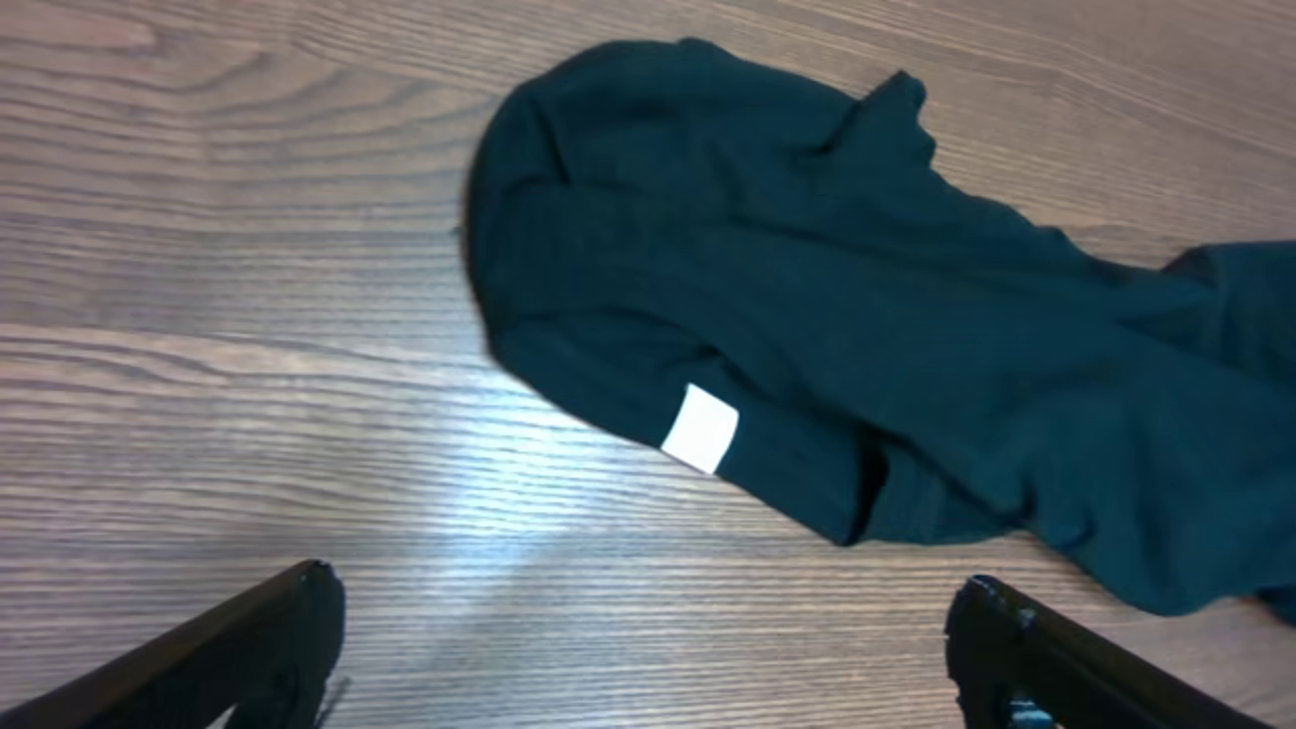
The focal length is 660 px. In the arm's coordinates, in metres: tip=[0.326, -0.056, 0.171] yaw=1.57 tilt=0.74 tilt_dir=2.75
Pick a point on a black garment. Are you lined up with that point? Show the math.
Black garment: at (987, 383)
Spot straight below the gripper: (496, 540)
Gap right in the picture ≈ 0.250 m
Gap up in the picture ≈ 0.079 m
Picture right, in the arm's axes = (cos(yaw), sin(yaw)) = (cos(1.57), sin(1.57)) = (0.001, 1.000)
Picture up, in the arm's axes = (-sin(yaw), cos(yaw)) = (-1.000, 0.001)
Move = gap right · picture right + gap up · picture up = 0.250 · (0.001, 1.000) + 0.079 · (-1.000, 0.001) = (-0.079, 0.250) m
Goal = tip + move = (0.326, -0.056) + (-0.079, 0.250) = (0.247, 0.194) m
Distance to move = √((-0.079)² + 0.250²) = 0.262 m
Lined up (within 0.02 m)? 0.262 ≥ 0.02, so no
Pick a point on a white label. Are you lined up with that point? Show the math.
White label: at (703, 428)
Spot straight below the gripper: (496, 540)
Gap right in the picture ≈ 0.089 m
Gap up in the picture ≈ 0.049 m
Picture right, in the arm's axes = (cos(yaw), sin(yaw)) = (cos(1.57), sin(1.57)) = (0.001, 1.000)
Picture up, in the arm's axes = (-sin(yaw), cos(yaw)) = (-1.000, 0.001)
Move = gap right · picture right + gap up · picture up = 0.089 · (0.001, 1.000) + 0.049 · (-1.000, 0.001) = (-0.049, 0.089) m
Goal = tip + move = (0.326, -0.056) + (-0.049, 0.089) = (0.277, 0.033) m
Distance to move = √((-0.049)² + 0.089²) = 0.102 m
Lined up (within 0.02 m)? 0.102 ≥ 0.02, so no
